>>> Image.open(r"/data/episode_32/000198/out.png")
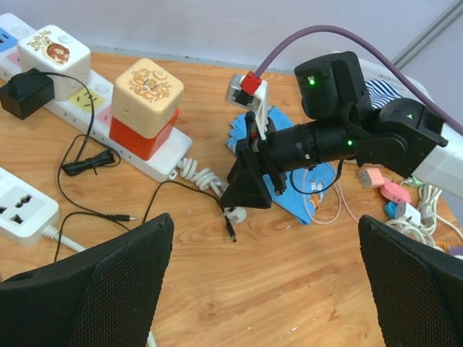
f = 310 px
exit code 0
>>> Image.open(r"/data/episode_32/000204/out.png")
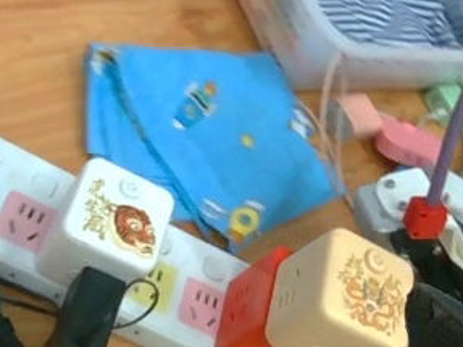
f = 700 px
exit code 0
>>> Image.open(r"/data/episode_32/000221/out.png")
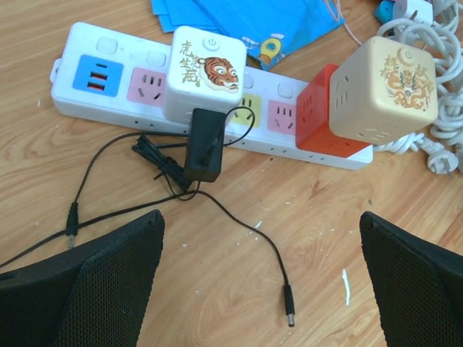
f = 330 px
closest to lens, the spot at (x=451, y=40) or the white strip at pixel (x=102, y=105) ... The white strip at pixel (x=102, y=105)
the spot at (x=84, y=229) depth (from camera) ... 27.6 centimeters
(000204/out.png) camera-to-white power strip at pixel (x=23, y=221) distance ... 41.2 centimeters
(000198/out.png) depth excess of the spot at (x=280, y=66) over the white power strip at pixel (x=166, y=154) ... 29.1 centimeters
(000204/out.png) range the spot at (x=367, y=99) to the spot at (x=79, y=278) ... 38.2 centimeters
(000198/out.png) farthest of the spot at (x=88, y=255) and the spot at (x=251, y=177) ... The spot at (x=251, y=177)
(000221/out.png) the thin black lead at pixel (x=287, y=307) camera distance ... 28.6 centimeters
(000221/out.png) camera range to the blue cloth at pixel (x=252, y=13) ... 36.6 centimeters
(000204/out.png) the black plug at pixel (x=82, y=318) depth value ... 36.5 centimeters
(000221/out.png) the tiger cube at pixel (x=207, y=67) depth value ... 24.4 centimeters
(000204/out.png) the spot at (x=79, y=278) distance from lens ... 37.7 centimeters
